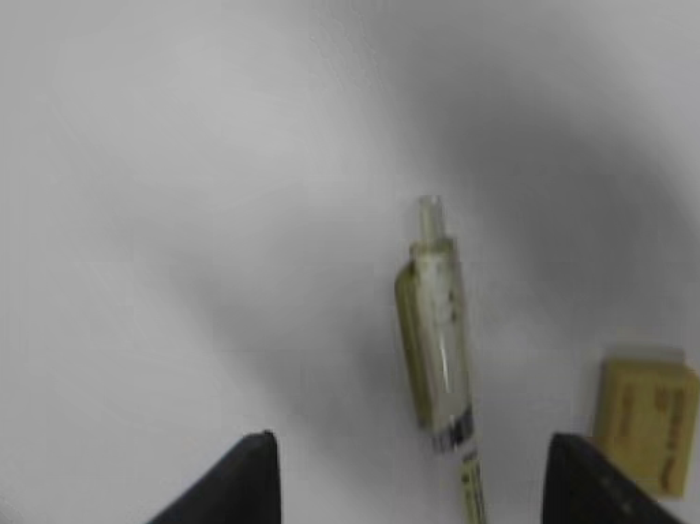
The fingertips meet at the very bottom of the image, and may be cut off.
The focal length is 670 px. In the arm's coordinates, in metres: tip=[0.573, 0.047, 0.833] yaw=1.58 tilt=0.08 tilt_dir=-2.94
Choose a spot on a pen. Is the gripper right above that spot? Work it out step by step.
Pen: at (430, 294)
Spot straight below the gripper: (411, 379)
Error right in the image ~ 0.004 m
Error up in the image ~ 0.023 m
Image right, in the arm's axes = (cos(yaw), sin(yaw)) = (cos(1.58), sin(1.58)) = (-0.009, 1.000)
Image up, in the arm's axes = (-sin(yaw), cos(yaw)) = (-1.000, -0.009)
Move = error right * image right + error up * image up = 0.004 * (-0.009, 1.000) + 0.023 * (-1.000, -0.009) = (-0.023, 0.004) m
New position = tip + move = (0.573, 0.047) + (-0.023, 0.004) = (0.550, 0.051) m
Length of the move = sqrt((-0.023)**2 + 0.004**2) = 0.023 m
Lined up (within 0.02 m)? 0.023 >= 0.02, so no
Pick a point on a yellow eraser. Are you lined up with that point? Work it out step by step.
Yellow eraser: at (648, 399)
Spot straight below the gripper: (411, 379)
Error right in the image ~ 0.060 m
Error up in the image ~ -0.004 m
Image right, in the arm's axes = (cos(yaw), sin(yaw)) = (cos(1.58), sin(1.58)) = (-0.009, 1.000)
Image up, in the arm's axes = (-sin(yaw), cos(yaw)) = (-1.000, -0.009)
Move = error right * image right + error up * image up = 0.060 * (-0.009, 1.000) + (-0.004) * (-1.000, -0.009) = (0.003, 0.060) m
New position = tip + move = (0.573, 0.047) + (0.003, 0.060) = (0.576, 0.107) m
Length of the move = sqrt(0.003**2 + 0.060**2) = 0.060 m
Lined up (within 0.02 m)? 0.060 >= 0.02, so no
